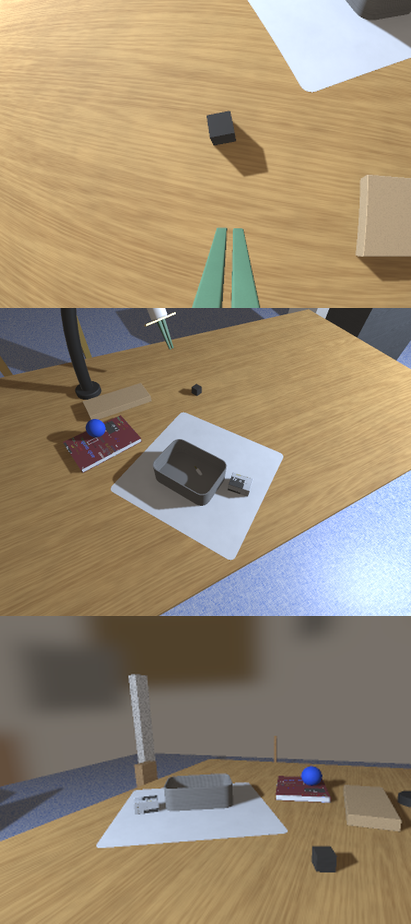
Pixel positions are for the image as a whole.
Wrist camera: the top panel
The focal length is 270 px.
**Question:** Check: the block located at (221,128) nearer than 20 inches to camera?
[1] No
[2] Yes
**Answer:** 2

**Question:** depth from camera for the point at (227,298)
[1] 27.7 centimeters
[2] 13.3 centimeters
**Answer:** 1

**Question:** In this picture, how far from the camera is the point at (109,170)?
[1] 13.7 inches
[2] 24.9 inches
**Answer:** 1

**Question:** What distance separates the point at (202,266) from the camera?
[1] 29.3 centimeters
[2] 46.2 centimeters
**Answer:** 1

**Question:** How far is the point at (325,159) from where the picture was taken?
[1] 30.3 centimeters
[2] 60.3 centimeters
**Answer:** 1

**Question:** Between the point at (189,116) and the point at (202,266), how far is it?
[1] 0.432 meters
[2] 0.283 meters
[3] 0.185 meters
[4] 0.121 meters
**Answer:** 3

